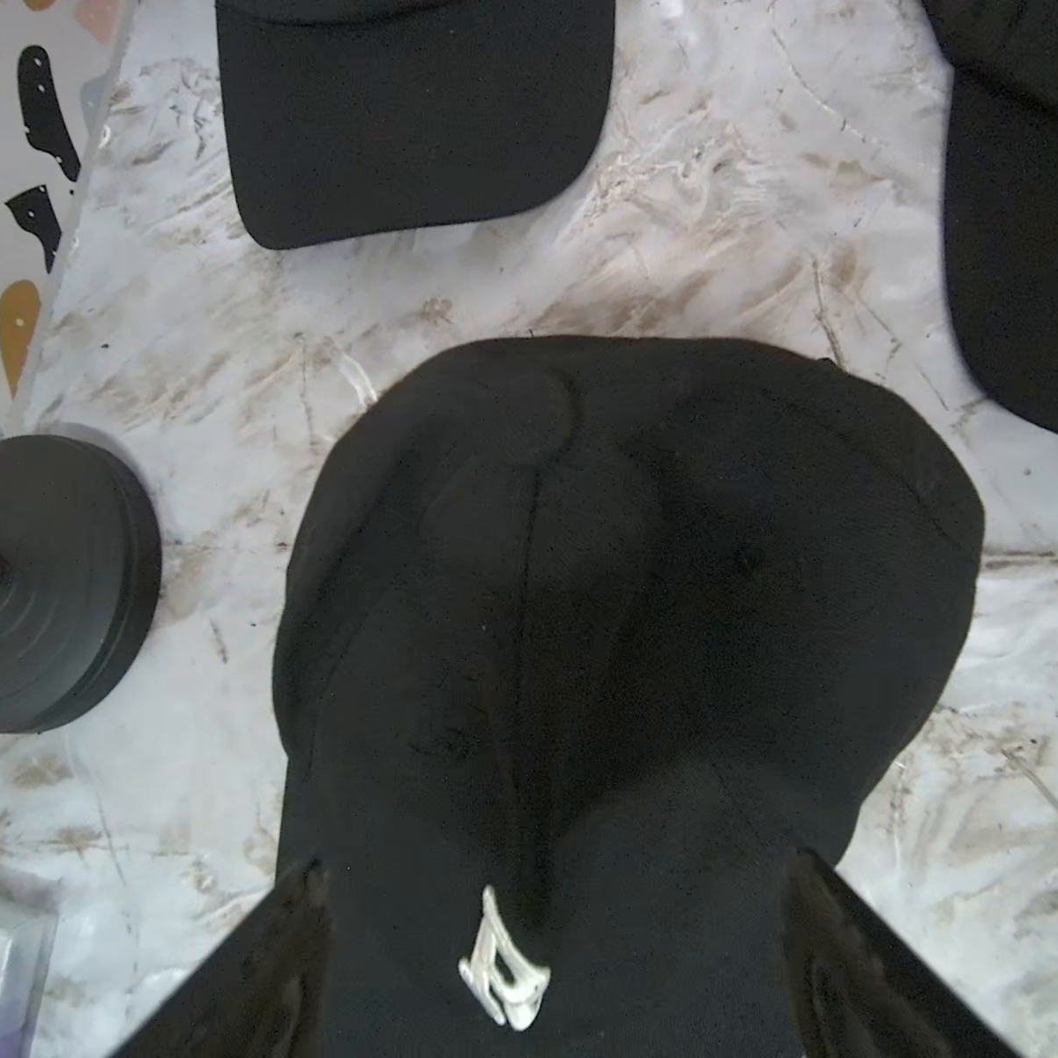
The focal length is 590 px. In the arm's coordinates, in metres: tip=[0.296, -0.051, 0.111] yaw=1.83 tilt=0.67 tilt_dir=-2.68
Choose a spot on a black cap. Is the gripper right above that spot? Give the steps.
Black cap: at (406, 112)
Going straight down, the gripper lands at: (601, 778)
Gap right in the picture ≈ -0.066 m
Gap up in the picture ≈ 0.227 m
Picture right, in the arm's axes = (cos(yaw), sin(yaw)) = (cos(1.83), sin(1.83)) = (-0.256, 0.967)
Picture up, in the arm's axes = (-sin(yaw), cos(yaw)) = (-0.967, -0.256)
Move = gap right · picture right + gap up · picture up = -0.066 · (-0.256, 0.967) + 0.227 · (-0.967, -0.256) = (-0.203, -0.122) m
New position = tip + move = (0.296, -0.051) + (-0.203, -0.122) = (0.093, -0.173) m
Distance to move = √((-0.203)² + (-0.122)²) = 0.237 m
Lined up (within 0.02 m)? 0.237 ≥ 0.02, so no
